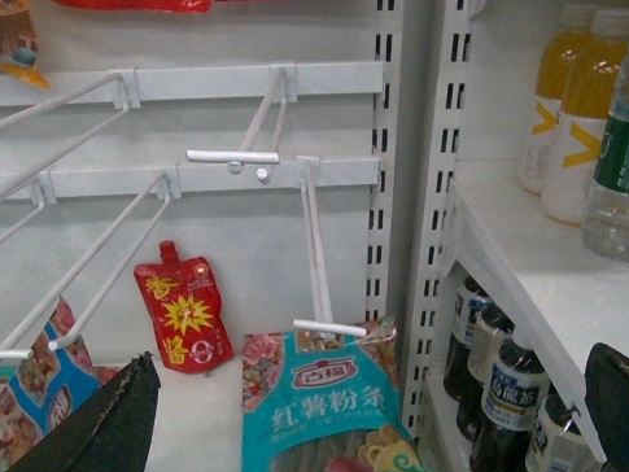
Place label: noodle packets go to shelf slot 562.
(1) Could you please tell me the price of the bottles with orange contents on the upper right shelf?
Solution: I'm afraid I can't tell their price from the photo.
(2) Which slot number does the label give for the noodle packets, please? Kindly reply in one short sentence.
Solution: The label gives shelf slot 562.
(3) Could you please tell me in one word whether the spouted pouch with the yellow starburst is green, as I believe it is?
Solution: Red
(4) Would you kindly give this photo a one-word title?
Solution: Shelves
(5) Depth reading at the point at 13,47, in cm? Tell me briefly.
Solution: Roughly 44.9 centimeters from the viewpoint.
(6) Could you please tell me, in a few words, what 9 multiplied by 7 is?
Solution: It is 63.
